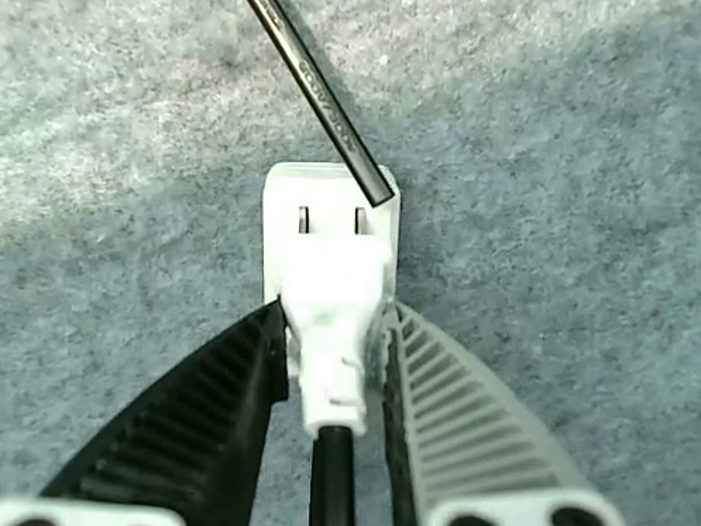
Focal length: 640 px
Operator: depth of the spot at x=684, y=102
In centimeters, please.
Robot: 15.3 centimeters
Operator: Measure the straight-line distance from the spot at x=460, y=512 to the spot at x=684, y=102. In centimeters, please.
Robot: 12.0 centimeters
Operator: Is the spot at x=14, y=295 farther from the camera than the spot at x=485, y=457, or is it the other way around?
Robot: the spot at x=14, y=295
Operator: Tell me by how much the spot at x=64, y=309 is farther from the camera than the spot at x=191, y=499. In centimeters, please.
Robot: 7.9 centimeters
Operator: How far away from the viewer does the spot at x=418, y=440 sit? In centimeters, please.
Robot: 9.5 centimeters
Operator: From the camera, how far is the spot at x=460, y=512? In centimeters, please.
Robot: 7.9 centimeters
